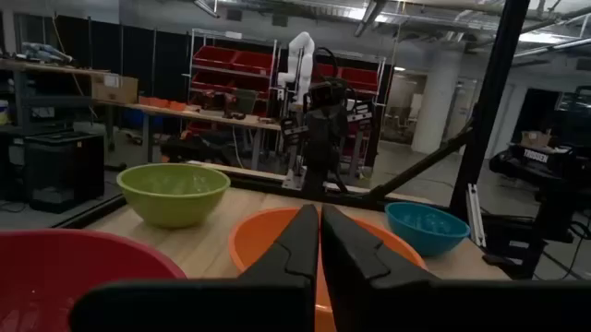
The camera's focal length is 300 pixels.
Operator: Is the horizontal gap from the green bowl at [161, 203] to the left edge bigger than half the image width?
Robot: No
Operator: If this photo were printed as a transparency, would the green bowl at [161, 203] appear on the right or left when viewed face-down?
Robot: Right
